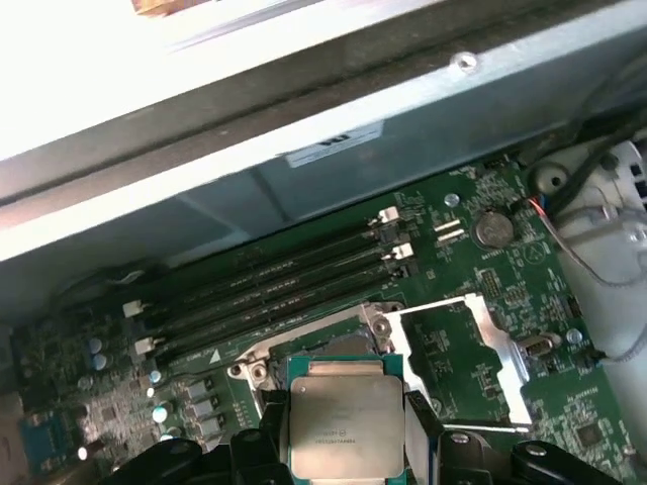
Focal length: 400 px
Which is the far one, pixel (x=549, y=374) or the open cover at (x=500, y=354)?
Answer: Pixel (x=549, y=374)
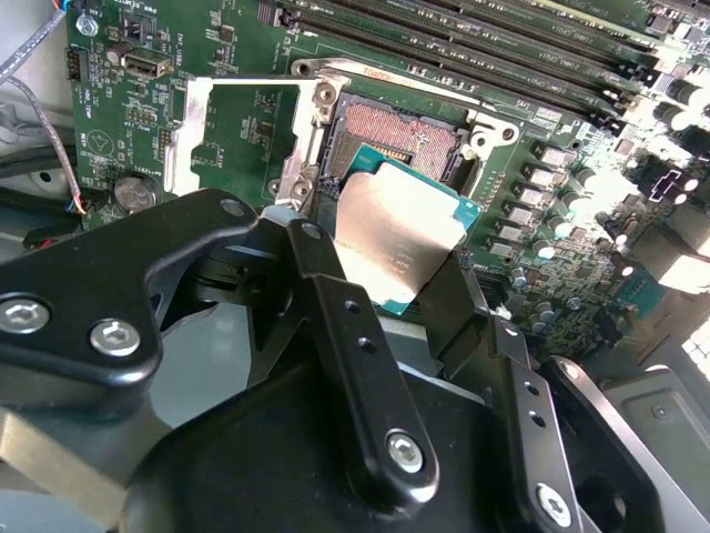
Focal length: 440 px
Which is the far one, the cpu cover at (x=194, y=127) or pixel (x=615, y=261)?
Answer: Pixel (x=615, y=261)
